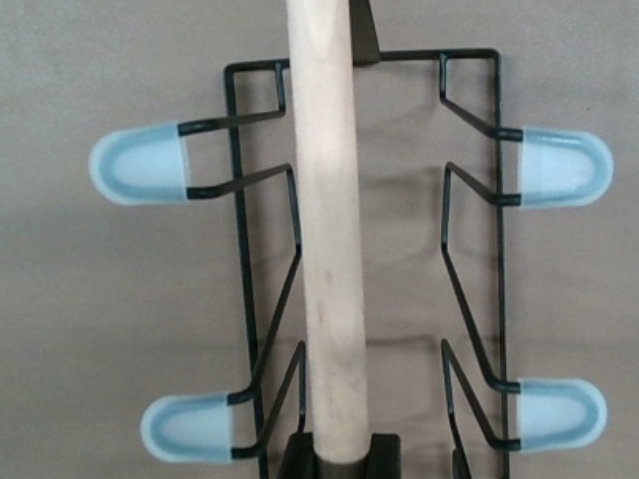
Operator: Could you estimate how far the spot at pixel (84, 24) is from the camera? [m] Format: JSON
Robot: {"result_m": 0.311}
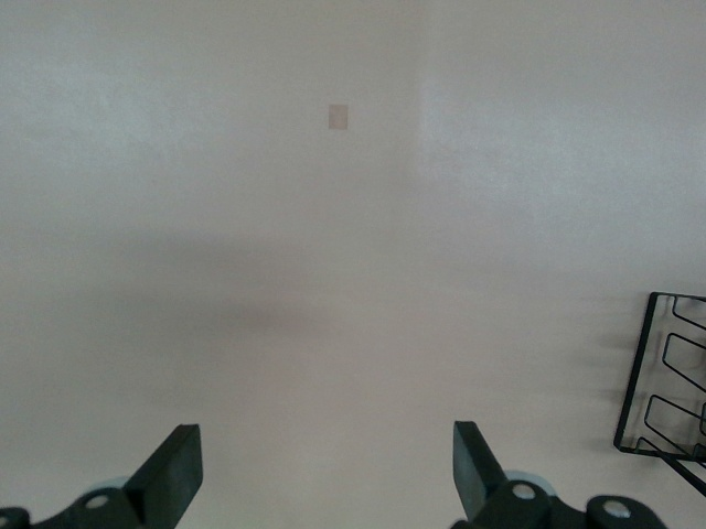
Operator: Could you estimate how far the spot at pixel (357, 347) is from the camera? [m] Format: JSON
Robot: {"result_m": 0.582}
